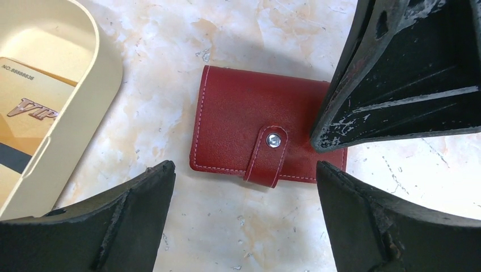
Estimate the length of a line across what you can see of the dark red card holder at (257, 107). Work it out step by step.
Actual span ~ 7.6 cm
Edges: (264, 185), (279, 75)
Apparent span = sqrt((279 - 264)**2 + (185 - 75)**2) = 111 px
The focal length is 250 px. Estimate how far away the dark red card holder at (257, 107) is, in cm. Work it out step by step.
Depth = focal length * actual span / apparent span = 250 * 7.6 / 111 = 17.1 cm
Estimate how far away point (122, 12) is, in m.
0.20
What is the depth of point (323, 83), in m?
0.17
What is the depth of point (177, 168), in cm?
17.7
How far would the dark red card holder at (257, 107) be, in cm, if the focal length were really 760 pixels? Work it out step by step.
Depth = focal length * actual span / apparent span = 760 * 7.6 / 111 = 52.0 cm
